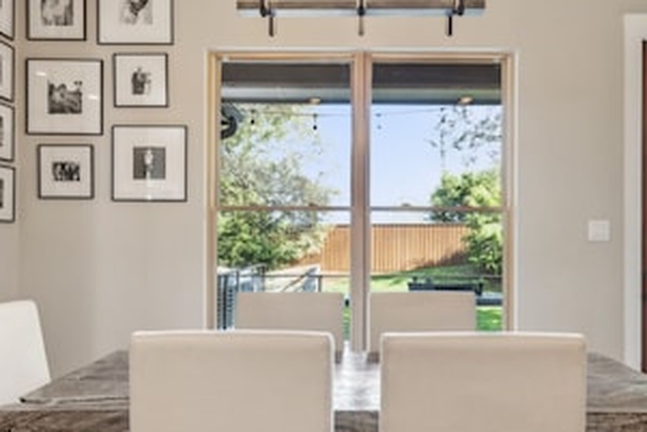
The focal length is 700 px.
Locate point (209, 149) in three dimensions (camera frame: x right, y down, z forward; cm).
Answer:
(-60, -35, 379)

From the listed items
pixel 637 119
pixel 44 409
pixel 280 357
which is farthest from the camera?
pixel 637 119

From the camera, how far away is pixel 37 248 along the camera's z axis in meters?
3.73

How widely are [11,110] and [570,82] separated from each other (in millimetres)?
2874

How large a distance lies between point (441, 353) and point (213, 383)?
0.49 metres

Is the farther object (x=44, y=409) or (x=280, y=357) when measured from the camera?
(x=44, y=409)

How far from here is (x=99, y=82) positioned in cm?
374

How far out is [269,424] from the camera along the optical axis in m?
1.53

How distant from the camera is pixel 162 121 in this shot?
3725mm

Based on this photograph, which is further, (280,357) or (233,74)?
(233,74)

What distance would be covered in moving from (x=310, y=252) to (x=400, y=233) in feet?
1.64

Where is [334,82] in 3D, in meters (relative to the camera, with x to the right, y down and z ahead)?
(0.06, -0.72, 3.82)

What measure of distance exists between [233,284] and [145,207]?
615 millimetres

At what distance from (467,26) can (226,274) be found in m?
1.82

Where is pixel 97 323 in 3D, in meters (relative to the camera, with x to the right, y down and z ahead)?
(-1.17, 0.56, 3.70)

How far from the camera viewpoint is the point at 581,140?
3640 millimetres

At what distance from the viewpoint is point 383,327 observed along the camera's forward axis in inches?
109

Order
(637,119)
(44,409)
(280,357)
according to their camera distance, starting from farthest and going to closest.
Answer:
(637,119) → (44,409) → (280,357)

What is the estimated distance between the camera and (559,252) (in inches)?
142

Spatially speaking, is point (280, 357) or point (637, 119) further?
point (637, 119)

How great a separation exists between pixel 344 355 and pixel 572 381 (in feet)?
3.86

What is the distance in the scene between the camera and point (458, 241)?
12.4 feet

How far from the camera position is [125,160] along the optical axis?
12.2ft
